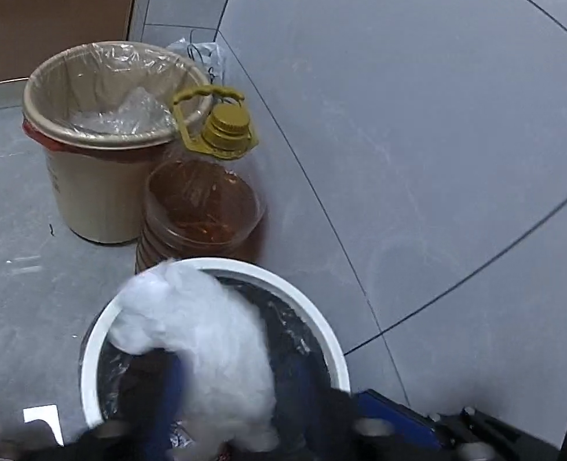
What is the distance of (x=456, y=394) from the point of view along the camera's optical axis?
0.247 metres

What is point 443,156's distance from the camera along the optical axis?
0.254 meters

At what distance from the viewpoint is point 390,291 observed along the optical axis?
0.315m

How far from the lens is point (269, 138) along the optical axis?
0.479 metres

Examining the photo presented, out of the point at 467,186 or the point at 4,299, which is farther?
the point at 4,299

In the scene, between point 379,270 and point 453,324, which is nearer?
point 453,324

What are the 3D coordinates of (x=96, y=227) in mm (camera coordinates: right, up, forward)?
(-303, 10, 523)

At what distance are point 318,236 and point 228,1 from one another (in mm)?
463

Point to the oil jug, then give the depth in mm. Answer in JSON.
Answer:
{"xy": [201, 208], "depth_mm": 432}

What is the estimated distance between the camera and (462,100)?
0.755 ft

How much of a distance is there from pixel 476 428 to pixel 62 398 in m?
0.521

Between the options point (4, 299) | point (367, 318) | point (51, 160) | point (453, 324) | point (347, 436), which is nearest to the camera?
point (347, 436)

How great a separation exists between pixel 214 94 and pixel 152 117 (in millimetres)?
141

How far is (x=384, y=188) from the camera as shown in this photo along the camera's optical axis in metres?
0.312

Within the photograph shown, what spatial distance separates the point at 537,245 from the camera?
0.191 meters

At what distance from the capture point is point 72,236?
21.99 inches

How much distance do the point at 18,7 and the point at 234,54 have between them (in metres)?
0.492

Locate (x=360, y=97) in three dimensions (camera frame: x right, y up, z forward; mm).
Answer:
(76, 130, 323)
